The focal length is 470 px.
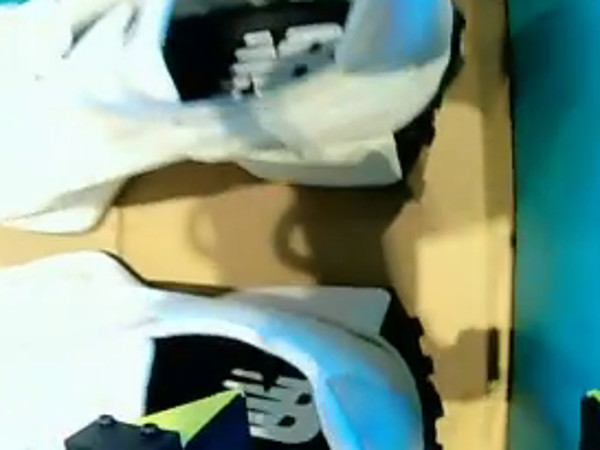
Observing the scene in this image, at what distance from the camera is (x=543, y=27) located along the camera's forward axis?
169 millimetres

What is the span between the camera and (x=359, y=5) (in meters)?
0.113

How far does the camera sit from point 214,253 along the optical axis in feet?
0.779

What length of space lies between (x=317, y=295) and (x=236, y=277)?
0.044 meters

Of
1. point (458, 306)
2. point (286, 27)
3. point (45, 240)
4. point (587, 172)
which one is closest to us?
point (587, 172)

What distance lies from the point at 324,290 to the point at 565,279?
0.112m

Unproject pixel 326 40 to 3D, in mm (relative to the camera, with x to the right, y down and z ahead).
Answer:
(8, -78, 187)

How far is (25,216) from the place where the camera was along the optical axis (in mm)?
218

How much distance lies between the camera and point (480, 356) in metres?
0.213

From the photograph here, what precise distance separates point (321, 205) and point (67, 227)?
142 millimetres

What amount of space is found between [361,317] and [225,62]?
0.423ft

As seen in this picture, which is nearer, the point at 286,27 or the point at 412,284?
the point at 286,27

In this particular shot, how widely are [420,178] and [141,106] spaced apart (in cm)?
14.0

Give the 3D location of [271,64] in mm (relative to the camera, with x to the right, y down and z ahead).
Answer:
(-15, -68, 193)

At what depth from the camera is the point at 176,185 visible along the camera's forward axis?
24.2 centimetres

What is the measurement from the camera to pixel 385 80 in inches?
5.45

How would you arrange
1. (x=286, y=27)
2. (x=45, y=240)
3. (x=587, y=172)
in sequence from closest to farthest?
(x=587, y=172)
(x=286, y=27)
(x=45, y=240)

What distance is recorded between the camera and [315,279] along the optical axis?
229mm

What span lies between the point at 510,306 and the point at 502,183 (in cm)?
6.3

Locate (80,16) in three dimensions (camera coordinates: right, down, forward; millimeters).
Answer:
(-91, -78, 155)

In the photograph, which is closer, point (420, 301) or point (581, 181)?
point (581, 181)

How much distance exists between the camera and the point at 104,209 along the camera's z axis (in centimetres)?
24.7

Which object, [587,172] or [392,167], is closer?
[587,172]
